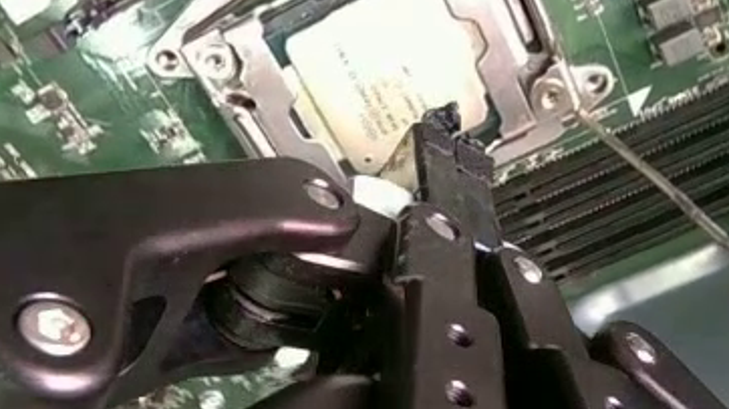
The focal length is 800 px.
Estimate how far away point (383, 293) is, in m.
0.106
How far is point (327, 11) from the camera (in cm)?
18.9
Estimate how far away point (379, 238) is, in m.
0.120
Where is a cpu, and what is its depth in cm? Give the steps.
Position in the image: (365, 79)
Edges: (304, 115), (471, 36)
Size in the image = sqrt((471 - 304)**2 + (115 - 36)**2) = 185 px
Actual size ~ 4.6 cm
Distance from the camera = focal length * actual size / size in the image = 800 * 4.6 / 185 = 19.9 cm
